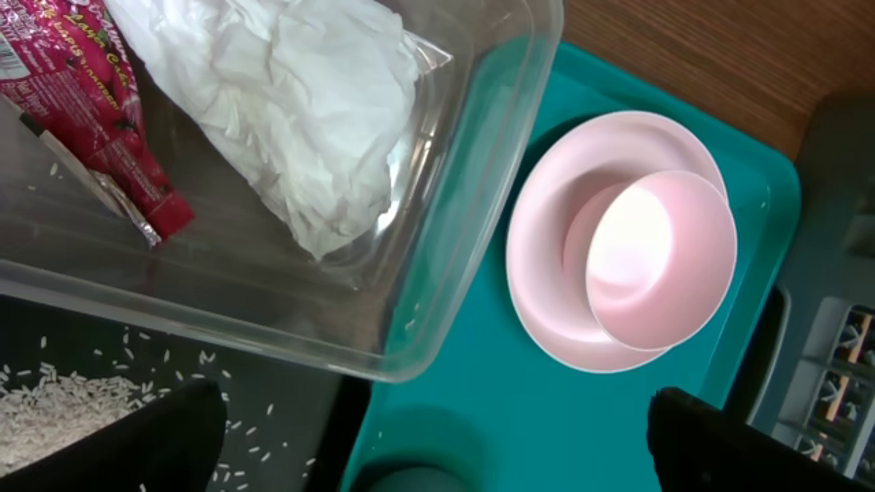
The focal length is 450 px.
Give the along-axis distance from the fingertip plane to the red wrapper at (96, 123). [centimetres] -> 13.3 centimetres
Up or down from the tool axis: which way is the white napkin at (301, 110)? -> up
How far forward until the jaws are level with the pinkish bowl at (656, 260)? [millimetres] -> 237 millimetres
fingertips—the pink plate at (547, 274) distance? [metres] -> 0.240 metres
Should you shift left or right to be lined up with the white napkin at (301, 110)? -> left
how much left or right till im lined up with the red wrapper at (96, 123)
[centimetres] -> left: 15.6 centimetres
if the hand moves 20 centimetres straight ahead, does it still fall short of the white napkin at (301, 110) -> no
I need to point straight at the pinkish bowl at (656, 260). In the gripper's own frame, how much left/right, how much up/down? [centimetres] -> right: 17.1 centimetres, down: 9.0 centimetres
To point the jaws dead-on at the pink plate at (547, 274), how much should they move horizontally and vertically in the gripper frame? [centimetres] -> right: 7.8 centimetres, down: 8.6 centimetres
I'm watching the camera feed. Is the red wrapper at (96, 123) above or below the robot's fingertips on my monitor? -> above
